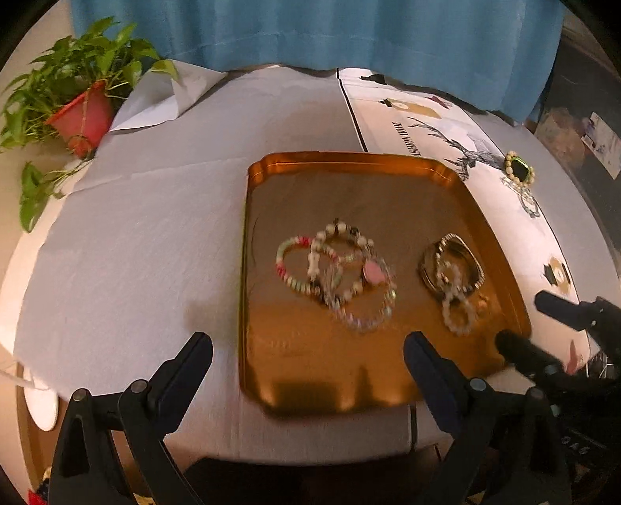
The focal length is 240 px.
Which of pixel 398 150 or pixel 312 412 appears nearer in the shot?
pixel 312 412

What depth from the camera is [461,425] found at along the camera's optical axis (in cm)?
5.0

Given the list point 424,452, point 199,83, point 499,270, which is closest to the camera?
point 424,452

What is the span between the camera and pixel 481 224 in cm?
22.0

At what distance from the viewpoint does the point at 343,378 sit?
0.501ft

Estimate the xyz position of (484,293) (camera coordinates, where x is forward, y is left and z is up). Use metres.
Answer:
(0.188, -0.169, -0.037)

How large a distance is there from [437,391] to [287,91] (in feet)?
1.680

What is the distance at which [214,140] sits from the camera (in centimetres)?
30.6

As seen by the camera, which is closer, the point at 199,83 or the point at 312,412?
the point at 312,412

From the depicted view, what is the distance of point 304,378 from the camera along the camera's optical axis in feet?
0.500

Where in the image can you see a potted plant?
(81, 111)

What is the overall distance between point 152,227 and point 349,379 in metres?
0.240

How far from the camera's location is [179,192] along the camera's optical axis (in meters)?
0.248

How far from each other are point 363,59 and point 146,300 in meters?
0.651

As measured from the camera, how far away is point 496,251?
0.199 meters

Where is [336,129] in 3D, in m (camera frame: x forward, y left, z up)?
(0.323, -0.039, 0.180)

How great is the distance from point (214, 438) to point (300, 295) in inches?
5.10

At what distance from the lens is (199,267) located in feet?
0.645

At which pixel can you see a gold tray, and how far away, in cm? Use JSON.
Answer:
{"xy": [349, 162], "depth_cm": 26.7}
